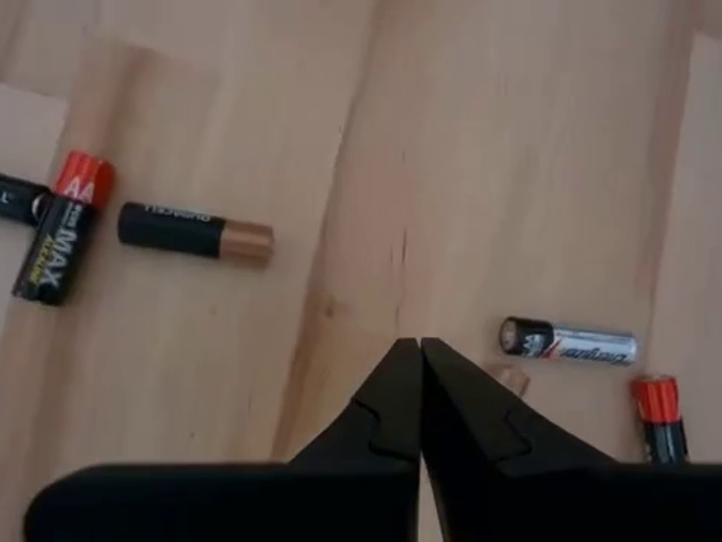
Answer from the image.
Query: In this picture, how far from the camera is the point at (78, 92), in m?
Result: It's roughly 0.167 m from the lens.
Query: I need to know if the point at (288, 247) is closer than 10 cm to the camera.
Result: No
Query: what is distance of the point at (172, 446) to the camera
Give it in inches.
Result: Estimated at 6.4 in.
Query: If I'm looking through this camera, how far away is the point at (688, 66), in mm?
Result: 208 mm, roughly.
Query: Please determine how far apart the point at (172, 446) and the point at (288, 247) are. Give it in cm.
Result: Just about 7.7 cm.
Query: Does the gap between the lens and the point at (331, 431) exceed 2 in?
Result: Yes
